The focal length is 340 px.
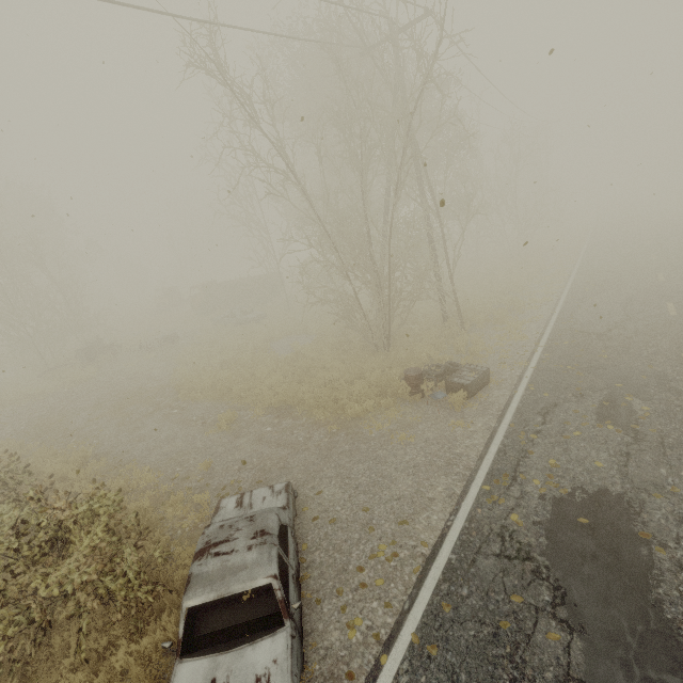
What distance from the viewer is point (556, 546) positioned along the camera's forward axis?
17.7 feet

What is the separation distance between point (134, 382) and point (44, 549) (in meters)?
13.7

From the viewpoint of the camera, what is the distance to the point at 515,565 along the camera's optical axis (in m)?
5.27

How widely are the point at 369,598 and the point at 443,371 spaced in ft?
23.7

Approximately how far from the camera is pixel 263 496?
7.06m

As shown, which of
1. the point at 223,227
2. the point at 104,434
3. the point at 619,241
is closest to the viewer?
the point at 104,434

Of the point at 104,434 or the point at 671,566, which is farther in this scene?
the point at 104,434

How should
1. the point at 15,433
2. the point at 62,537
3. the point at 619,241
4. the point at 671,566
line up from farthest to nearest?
the point at 619,241 > the point at 15,433 > the point at 62,537 > the point at 671,566

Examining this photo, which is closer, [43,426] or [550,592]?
[550,592]

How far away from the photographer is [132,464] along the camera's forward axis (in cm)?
1064

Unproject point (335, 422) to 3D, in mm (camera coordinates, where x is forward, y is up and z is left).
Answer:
(10742, -2534, 185)

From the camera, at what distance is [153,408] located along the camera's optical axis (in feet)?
47.1

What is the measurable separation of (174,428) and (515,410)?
1122cm

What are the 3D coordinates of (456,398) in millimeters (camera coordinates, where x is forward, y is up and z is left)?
(9312, -1557, -3128)

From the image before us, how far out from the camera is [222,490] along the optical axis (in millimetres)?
8734

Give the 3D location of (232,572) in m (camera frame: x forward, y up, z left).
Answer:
(4.95, -3.35, 1.59)

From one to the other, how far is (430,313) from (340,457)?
439 inches

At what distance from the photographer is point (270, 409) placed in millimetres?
12336

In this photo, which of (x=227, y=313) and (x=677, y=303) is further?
(x=227, y=313)

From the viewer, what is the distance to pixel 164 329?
29.3 meters

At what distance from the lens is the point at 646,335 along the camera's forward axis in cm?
1120

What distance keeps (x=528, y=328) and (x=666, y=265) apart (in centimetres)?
1048
